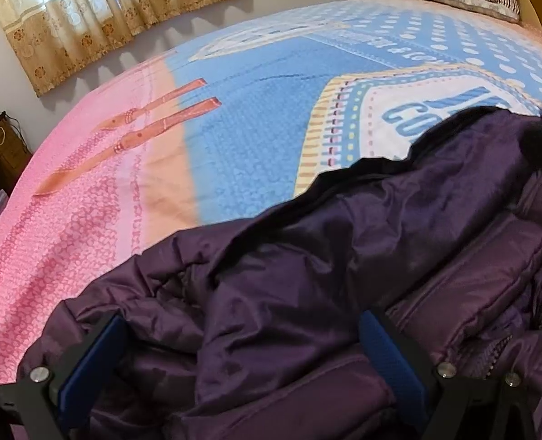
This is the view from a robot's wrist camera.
Prompt: Range to the spot at (420,92)? Reply in plain English.
Response: Roughly 219 millimeters.

Prompt: Range to the dark purple puffer jacket at (338,270)? Reply in plain English.
Response: Roughly 102 millimeters.

Prompt: Range to the spot at (172,83)? Reply in plain English.
Response: Roughly 422 millimeters.

Prompt: Range to the spot at (383,23)? Reply in plain English.
Response: Roughly 453 millimeters.

Prompt: Range to the spot at (356,56)? Reply in plain English.
Response: Roughly 307 millimeters.

